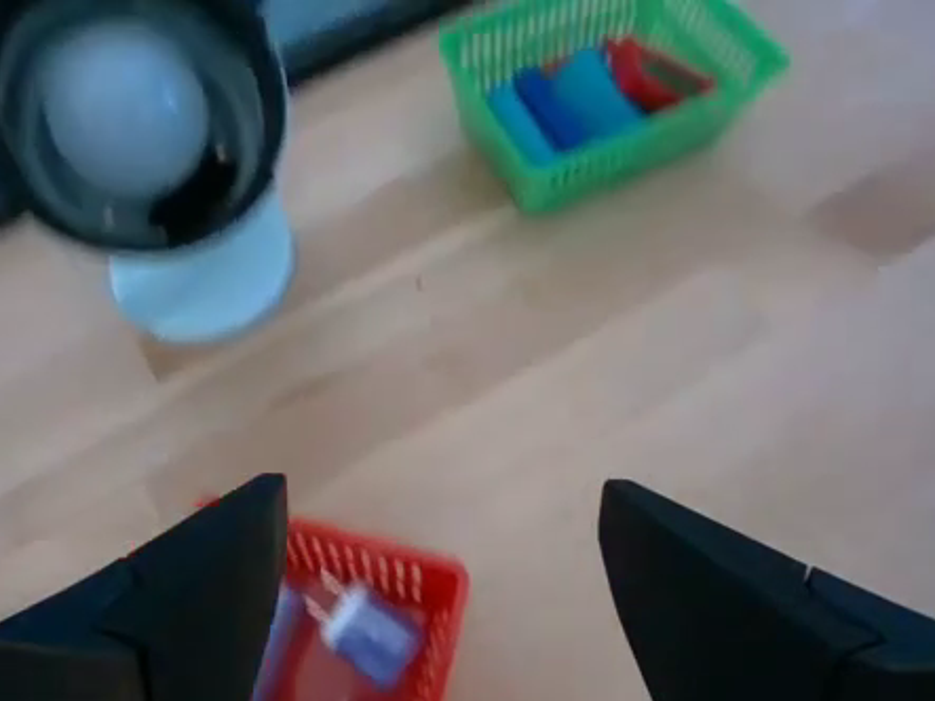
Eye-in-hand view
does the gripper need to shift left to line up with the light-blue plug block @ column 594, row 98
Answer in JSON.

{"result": false}

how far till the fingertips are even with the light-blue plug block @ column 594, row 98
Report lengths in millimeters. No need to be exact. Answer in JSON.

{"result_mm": 305}

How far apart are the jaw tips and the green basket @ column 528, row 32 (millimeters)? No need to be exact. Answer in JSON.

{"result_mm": 368}

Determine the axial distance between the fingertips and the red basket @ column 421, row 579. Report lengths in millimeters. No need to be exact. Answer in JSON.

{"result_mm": 134}

